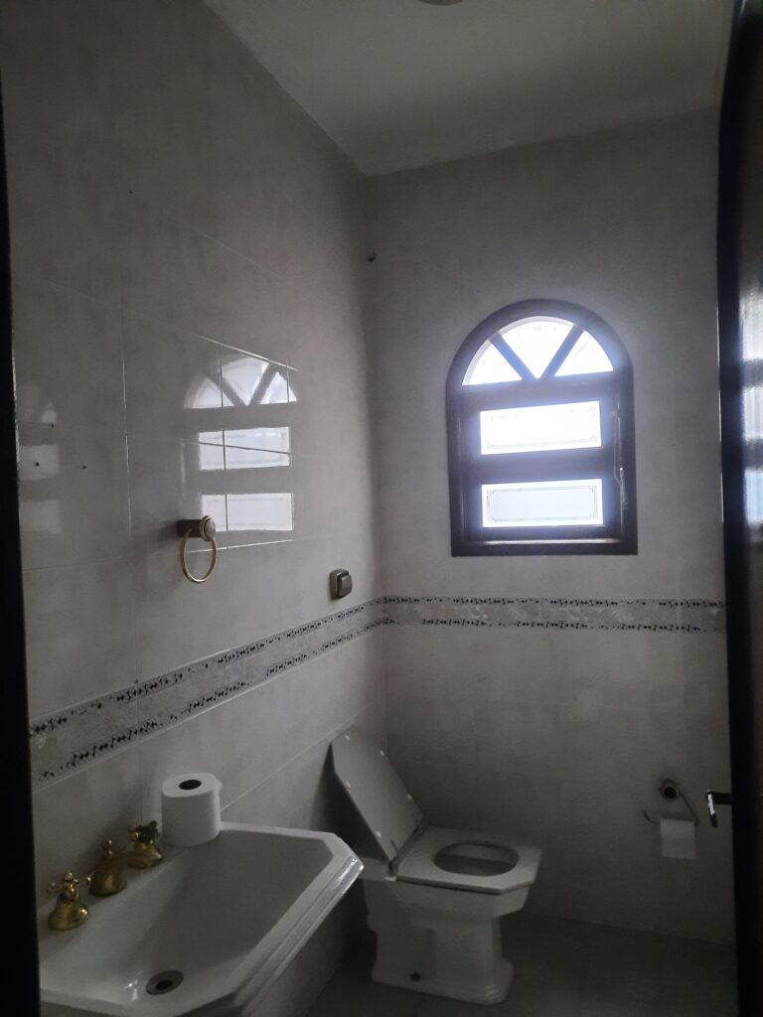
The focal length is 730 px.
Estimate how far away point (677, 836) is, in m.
2.355
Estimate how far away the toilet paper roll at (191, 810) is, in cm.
150.8
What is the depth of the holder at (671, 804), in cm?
240.3
